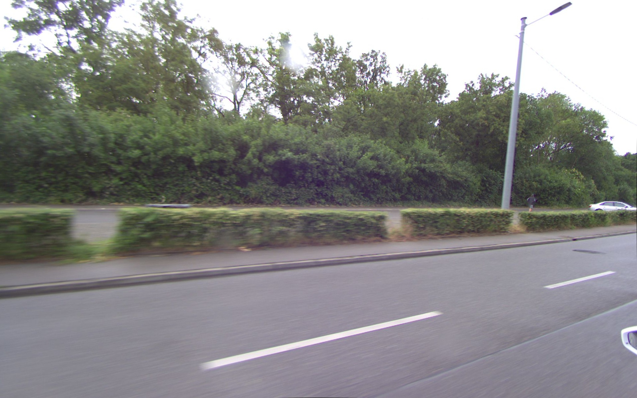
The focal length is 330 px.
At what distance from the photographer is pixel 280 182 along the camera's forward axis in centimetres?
2983

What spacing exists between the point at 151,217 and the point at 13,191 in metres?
19.0

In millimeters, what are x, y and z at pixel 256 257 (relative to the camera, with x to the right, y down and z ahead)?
(-1510, 1275, 7678)

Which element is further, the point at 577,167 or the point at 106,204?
the point at 577,167

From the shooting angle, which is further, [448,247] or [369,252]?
[448,247]

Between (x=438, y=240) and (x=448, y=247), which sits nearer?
(x=448, y=247)

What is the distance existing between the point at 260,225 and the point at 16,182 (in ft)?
63.3

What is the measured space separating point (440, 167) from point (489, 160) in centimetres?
1739

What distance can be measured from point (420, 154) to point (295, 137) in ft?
51.3

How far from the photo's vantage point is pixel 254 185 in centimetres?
2510

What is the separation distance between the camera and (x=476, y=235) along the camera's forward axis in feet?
39.2

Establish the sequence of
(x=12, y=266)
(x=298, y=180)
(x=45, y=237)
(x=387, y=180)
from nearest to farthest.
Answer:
(x=12, y=266) → (x=45, y=237) → (x=298, y=180) → (x=387, y=180)

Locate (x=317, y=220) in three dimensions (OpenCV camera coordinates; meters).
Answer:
(-0.09, 0.50, 8.89)

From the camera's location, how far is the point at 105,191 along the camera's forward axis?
824 inches

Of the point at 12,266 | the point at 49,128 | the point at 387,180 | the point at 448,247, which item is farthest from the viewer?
the point at 387,180

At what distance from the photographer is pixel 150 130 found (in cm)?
2169

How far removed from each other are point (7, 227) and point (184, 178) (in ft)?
56.9

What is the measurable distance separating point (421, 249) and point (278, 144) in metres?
18.6

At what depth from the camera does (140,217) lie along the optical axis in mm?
6762

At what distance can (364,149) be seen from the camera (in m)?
30.8

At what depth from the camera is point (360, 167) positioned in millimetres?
29585

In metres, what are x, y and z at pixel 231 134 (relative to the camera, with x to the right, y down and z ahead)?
(-6.43, -4.64, 23.44)

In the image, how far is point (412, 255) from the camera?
8.46 metres
